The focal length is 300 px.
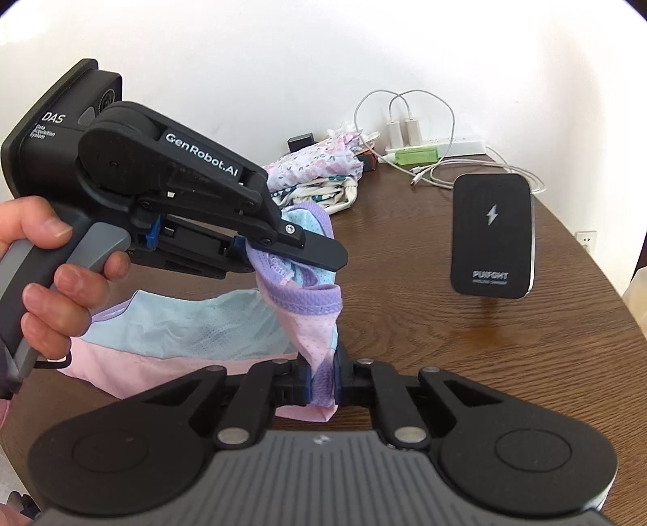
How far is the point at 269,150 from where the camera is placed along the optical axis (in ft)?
2.33

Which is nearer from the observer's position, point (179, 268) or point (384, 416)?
point (384, 416)

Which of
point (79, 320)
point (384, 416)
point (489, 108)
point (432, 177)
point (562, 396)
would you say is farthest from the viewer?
point (489, 108)

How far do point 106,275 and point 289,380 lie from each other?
0.10 meters

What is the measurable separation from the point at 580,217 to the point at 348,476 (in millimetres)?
906

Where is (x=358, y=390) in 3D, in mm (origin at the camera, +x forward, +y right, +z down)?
(89, 11, 36)

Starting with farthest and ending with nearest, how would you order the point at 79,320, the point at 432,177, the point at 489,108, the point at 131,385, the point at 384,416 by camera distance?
the point at 489,108
the point at 432,177
the point at 131,385
the point at 79,320
the point at 384,416

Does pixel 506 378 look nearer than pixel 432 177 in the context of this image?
Yes

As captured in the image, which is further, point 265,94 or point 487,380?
point 265,94

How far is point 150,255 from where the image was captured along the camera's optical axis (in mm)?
170

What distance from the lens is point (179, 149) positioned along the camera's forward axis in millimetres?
102

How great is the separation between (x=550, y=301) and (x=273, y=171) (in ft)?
1.33

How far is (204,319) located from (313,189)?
10.56 inches

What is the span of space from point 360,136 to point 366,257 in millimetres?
281

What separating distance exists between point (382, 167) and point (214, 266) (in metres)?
0.51

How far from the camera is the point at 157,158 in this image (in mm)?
98

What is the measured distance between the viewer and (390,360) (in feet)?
0.65

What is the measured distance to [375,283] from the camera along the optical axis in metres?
0.28

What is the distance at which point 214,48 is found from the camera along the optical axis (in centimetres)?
56.8

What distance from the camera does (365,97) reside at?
0.59 metres

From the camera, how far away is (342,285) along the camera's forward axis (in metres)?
0.29

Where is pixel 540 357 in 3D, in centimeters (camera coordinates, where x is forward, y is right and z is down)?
(15.9, 14.6, 5.6)

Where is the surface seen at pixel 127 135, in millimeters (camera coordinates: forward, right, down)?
(87, -73, -52)
